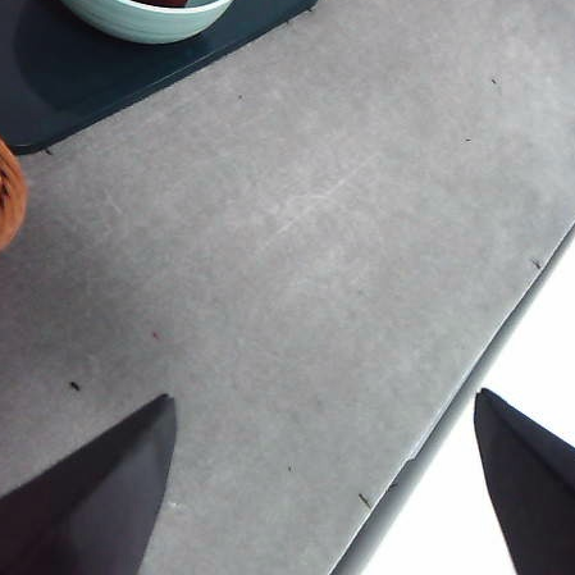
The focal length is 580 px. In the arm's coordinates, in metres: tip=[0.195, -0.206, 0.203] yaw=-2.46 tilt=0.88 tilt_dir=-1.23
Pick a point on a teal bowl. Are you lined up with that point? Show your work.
Teal bowl: pixel (153, 8)
Where the gripper would land, going straight down: (185, 489)
Offset right in the image: about -0.051 m
Offset up in the image: about 0.219 m
Image right, in the arm's axes = (cos(yaw), sin(yaw)) = (cos(-2.46), sin(-2.46)) = (-0.777, -0.630)
Image up, in the arm's axes = (-sin(yaw), cos(yaw)) = (0.630, -0.777)
Move = offset right * image right + offset up * image up = -0.051 * (-0.777, -0.630) + 0.219 * (0.630, -0.777) = (0.178, -0.138) m
Goal = tip + move = (0.195, -0.206) + (0.178, -0.138) = (0.373, -0.344) m
Length of the move = sqrt(0.178^2 + (-0.138)^2) = 0.225 m
Lined up (within 0.02 m)? 0.225 >= 0.02, so no
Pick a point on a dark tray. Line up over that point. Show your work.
Dark tray: pixel (76, 68)
Where the gripper would land, going straight down: (185, 489)
Offset right in the image: about -0.085 m
Offset up in the image: about 0.213 m
Image right, in the arm's axes = (cos(yaw), sin(yaw)) = (cos(-2.46), sin(-2.46)) = (-0.777, -0.630)
Image up, in the arm's axes = (-sin(yaw), cos(yaw)) = (0.630, -0.777)
Move = offset right * image right + offset up * image up = -0.085 * (-0.777, -0.630) + 0.213 * (0.630, -0.777) = (0.200, -0.112) m
Goal = tip + move = (0.195, -0.206) + (0.200, -0.112) = (0.395, -0.318) m
Length of the move = sqrt(0.200^2 + (-0.112)^2) = 0.229 m
Already lined up (within 0.02 m)? 0.229 >= 0.02, so no
